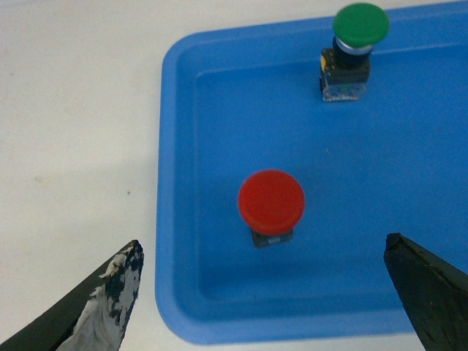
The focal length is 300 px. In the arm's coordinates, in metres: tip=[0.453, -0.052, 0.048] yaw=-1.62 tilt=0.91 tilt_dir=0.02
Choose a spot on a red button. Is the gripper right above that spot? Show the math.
Red button: pixel (270, 201)
Where the gripper would land: (269, 277)
Error right in the picture ~ 0.003 m
Error up in the picture ~ 0.037 m
Picture right, in the arm's axes = (cos(yaw), sin(yaw)) = (cos(-1.62), sin(-1.62)) = (-0.049, -0.999)
Picture up, in the arm's axes = (-sin(yaw), cos(yaw)) = (0.999, -0.049)
Move = error right * picture right + error up * picture up = 0.003 * (-0.049, -0.999) + 0.037 * (0.999, -0.049) = (0.037, -0.005) m
New position = tip + move = (0.453, -0.052) + (0.037, -0.005) = (0.490, -0.057) m
Distance to move = sqrt(0.037**2 + (-0.005)**2) = 0.037 m
Lined up (within 0.02 m)? 0.037 >= 0.02, so no
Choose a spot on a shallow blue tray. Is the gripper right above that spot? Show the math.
Shallow blue tray: pixel (176, 146)
Where the gripper would land: (269, 277)
Error right in the picture ~ -0.068 m
Error up in the picture ~ 0.102 m
Picture right, in the arm's axes = (cos(yaw), sin(yaw)) = (cos(-1.62), sin(-1.62)) = (-0.049, -0.999)
Picture up, in the arm's axes = (-sin(yaw), cos(yaw)) = (0.999, -0.049)
Move = error right * picture right + error up * picture up = -0.068 * (-0.049, -0.999) + 0.102 * (0.999, -0.049) = (0.105, 0.063) m
New position = tip + move = (0.453, -0.052) + (0.105, 0.063) = (0.558, 0.011) m
Distance to move = sqrt(0.105**2 + 0.063**2) = 0.122 m
Lined up (within 0.02 m)? 0.122 >= 0.02, so no
